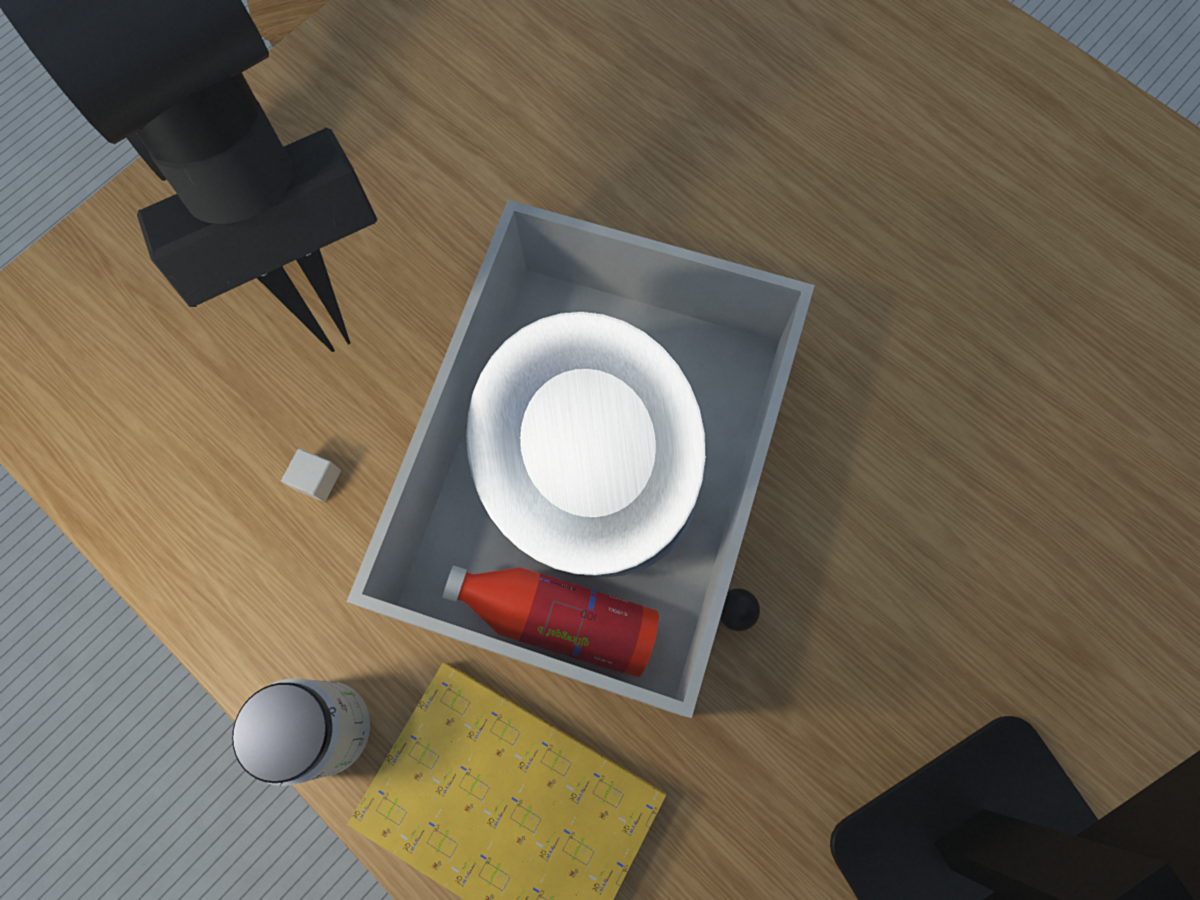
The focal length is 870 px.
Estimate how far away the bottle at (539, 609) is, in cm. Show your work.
Actual span ≈ 19.0 cm
Edges: (447, 581), (653, 645)
Apparent span = √((653 - 447)² + (645 - 581)²) = 216 px
Depth = focal length · actual span / apparent span = 870 · 19.0 / 216 = 76.5 cm
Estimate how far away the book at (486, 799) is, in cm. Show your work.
Actual span ≈ 23.3 cm
Edges: (394, 744), (622, 880)
Apparent span = √((622 - 394)² + (880 - 744)²) = 265 px
Depth = focal length · actual span / apparent span = 870 · 23.3 / 265 = 76.5 cm
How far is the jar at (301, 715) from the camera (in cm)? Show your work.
Actual span ≈ 7.9 cm
Edges: (301, 679), (301, 782)
Apparent span = 782 - 679 = 103 px
Depth = focal length · actual span / apparent span = 870 · 7.9 / 103 = 66.7 cm
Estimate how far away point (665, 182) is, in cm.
97.0
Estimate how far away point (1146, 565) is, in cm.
84.2
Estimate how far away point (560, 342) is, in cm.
76.4
